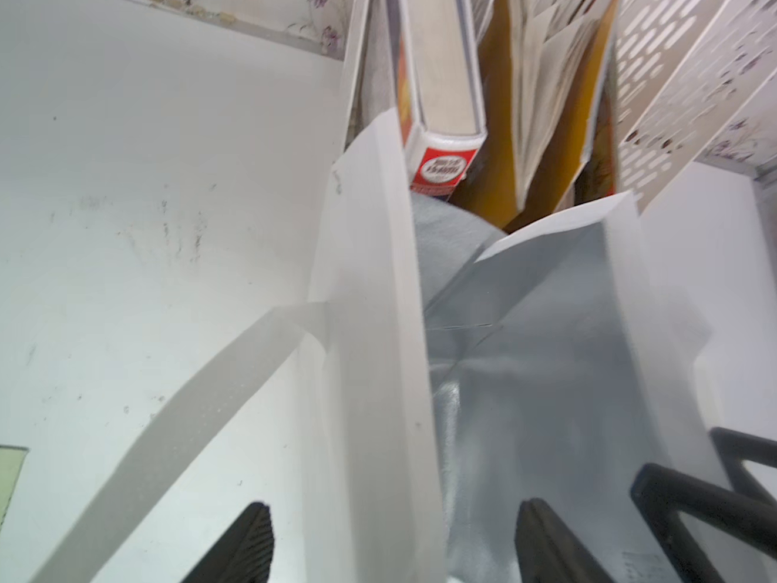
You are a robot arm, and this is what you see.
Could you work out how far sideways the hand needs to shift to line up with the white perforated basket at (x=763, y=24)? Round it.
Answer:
Looks like 0.30 m to the right.
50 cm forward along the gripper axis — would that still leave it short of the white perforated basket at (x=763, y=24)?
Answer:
no
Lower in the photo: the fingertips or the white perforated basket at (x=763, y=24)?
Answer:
In the photo, the fingertips appear lower than the white perforated basket at (x=763, y=24).
